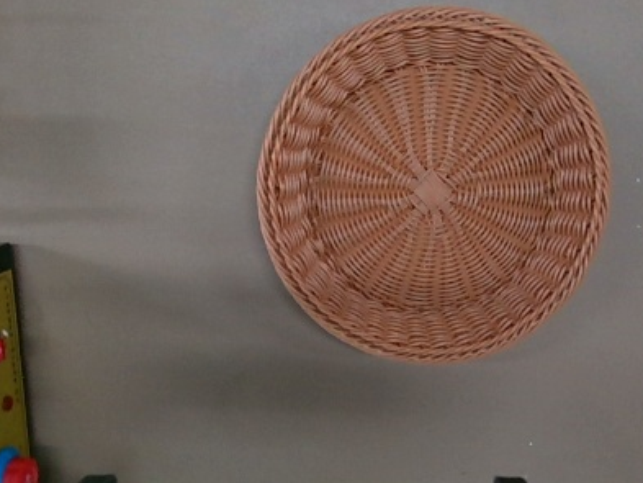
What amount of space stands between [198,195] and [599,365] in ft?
1.365

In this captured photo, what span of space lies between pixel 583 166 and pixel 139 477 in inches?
20.20

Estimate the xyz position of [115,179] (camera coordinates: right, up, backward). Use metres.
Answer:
(-0.184, 0.055, -0.585)

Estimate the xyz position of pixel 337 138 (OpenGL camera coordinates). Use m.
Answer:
(0.015, 0.090, -0.562)

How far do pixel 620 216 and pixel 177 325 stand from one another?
428 millimetres

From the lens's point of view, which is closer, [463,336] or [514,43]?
[514,43]

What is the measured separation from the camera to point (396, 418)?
0.614m

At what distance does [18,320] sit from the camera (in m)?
0.609

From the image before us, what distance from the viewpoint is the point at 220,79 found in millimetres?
569

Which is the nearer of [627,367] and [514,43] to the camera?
[514,43]

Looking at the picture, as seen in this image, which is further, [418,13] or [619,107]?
[619,107]

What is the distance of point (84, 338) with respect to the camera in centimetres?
61.0

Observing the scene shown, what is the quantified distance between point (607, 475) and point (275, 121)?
479 mm

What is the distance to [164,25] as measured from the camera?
56.4cm

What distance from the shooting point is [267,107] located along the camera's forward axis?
0.571 m

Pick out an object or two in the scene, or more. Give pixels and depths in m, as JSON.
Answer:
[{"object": "basket", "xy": [434, 184], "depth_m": 0.567}]

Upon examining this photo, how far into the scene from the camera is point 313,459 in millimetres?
623

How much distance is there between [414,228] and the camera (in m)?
0.572
